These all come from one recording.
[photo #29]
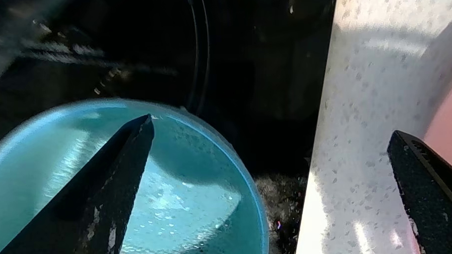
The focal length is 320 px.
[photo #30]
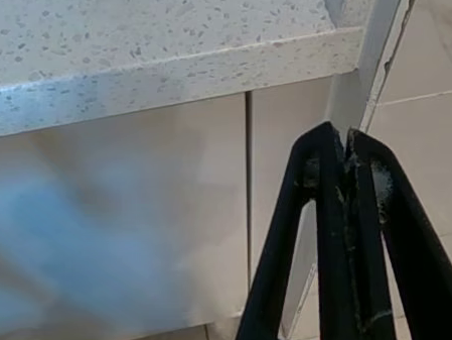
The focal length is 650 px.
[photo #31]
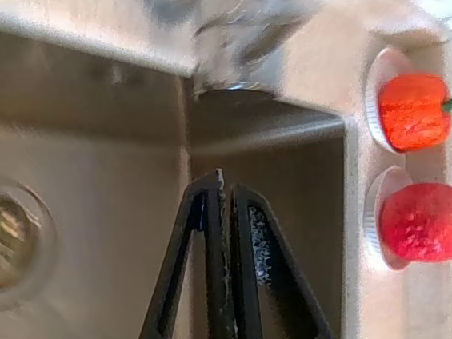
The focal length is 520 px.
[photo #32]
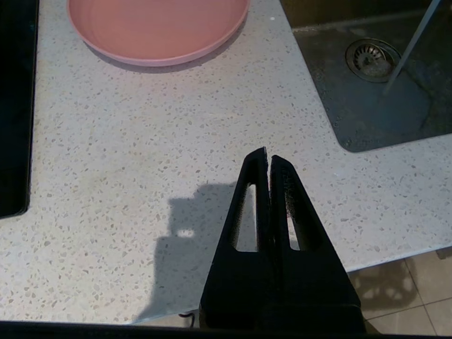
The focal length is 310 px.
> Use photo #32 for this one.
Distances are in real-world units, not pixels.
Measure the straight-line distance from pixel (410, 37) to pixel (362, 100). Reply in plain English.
I get 0.225 m.
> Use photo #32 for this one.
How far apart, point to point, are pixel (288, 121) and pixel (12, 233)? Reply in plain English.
I get 0.263 m.
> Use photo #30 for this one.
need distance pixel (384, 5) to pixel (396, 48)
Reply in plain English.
I get 0.023 m.
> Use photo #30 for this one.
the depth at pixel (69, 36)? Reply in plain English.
Looks like 0.303 m.
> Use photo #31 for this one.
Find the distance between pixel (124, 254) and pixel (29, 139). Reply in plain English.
Close to 0.163 m.
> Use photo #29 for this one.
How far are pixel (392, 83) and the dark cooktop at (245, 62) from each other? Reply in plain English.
~0.078 m
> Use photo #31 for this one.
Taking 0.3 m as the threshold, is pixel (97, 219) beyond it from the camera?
Yes.
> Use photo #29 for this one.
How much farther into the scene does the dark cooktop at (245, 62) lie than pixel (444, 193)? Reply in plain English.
The dark cooktop at (245, 62) sits 0.088 m further back.
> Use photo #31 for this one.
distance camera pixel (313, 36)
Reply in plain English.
I'd estimate 0.492 m.
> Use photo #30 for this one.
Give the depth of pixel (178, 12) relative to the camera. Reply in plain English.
0.304 m from the camera.
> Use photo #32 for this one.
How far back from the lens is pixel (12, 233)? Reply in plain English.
Looks like 0.259 m.
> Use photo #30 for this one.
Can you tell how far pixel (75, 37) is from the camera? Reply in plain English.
Somewhere near 0.302 m.
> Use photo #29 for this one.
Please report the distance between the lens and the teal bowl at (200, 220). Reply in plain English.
0.171 m or so.
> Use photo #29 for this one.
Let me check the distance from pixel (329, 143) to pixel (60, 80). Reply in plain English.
Roughly 0.142 m.
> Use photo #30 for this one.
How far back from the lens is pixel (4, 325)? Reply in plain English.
0.759 m.
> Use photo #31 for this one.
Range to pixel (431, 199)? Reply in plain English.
I'd estimate 0.521 m.
